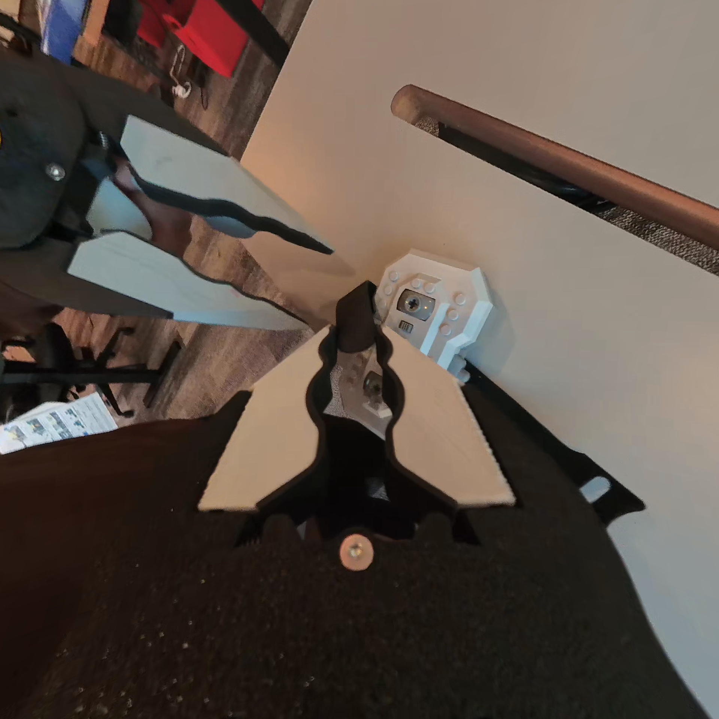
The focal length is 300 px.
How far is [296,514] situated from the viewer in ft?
0.228

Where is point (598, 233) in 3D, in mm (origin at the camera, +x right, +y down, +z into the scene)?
(114, -60, 144)

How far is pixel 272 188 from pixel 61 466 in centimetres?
27.9

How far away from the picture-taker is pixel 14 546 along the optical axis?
15.9cm

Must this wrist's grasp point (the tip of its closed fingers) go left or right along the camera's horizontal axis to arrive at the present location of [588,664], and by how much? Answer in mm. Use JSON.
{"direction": "right", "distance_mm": 31}

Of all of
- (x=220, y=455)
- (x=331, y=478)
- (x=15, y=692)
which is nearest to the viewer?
(x=220, y=455)

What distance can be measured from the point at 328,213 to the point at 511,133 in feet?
0.437

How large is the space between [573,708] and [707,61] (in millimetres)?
225

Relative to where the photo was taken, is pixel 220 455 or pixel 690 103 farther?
pixel 690 103

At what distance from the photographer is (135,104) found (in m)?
0.129

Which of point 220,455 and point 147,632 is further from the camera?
point 220,455

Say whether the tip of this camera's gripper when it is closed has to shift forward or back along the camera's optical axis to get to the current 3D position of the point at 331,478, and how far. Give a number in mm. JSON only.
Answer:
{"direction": "forward", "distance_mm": 111}

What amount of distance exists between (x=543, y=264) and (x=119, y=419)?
114.63 inches

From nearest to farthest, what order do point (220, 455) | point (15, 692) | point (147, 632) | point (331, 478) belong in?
point (147, 632)
point (220, 455)
point (15, 692)
point (331, 478)

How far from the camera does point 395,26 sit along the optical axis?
8.55 inches

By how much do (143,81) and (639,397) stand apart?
3.647 meters

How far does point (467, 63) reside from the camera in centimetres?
18.5

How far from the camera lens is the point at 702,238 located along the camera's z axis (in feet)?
0.419

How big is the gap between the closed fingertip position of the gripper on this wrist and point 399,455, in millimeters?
88

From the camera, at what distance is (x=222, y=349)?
1.631 metres

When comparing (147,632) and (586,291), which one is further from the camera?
(586,291)

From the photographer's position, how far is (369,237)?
22.0 cm

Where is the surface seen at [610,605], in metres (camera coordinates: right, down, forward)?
(0.041, 0.040, 0.049)

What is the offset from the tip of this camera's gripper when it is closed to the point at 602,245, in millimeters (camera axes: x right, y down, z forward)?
(116, -40, -10)

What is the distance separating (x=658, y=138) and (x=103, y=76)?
0.789ft

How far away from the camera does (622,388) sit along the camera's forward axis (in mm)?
136

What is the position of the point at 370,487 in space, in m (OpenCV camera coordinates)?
(0.009, 0.107, 0.254)
